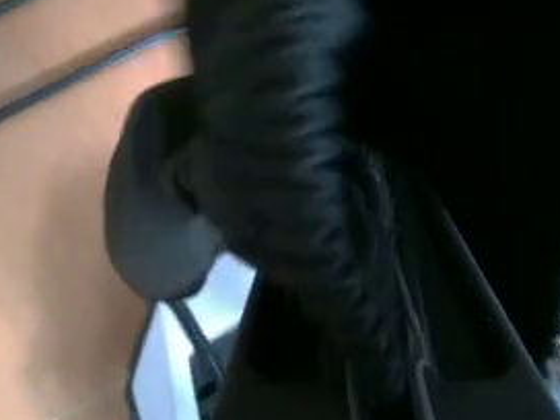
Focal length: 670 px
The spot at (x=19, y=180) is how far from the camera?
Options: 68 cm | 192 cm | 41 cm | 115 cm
115 cm
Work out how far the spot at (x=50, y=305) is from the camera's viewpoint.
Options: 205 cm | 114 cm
114 cm
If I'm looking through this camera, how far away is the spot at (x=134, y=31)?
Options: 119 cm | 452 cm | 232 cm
119 cm
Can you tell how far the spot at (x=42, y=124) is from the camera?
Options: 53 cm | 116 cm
116 cm
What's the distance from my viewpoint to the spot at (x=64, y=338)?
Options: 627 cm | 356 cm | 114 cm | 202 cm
114 cm
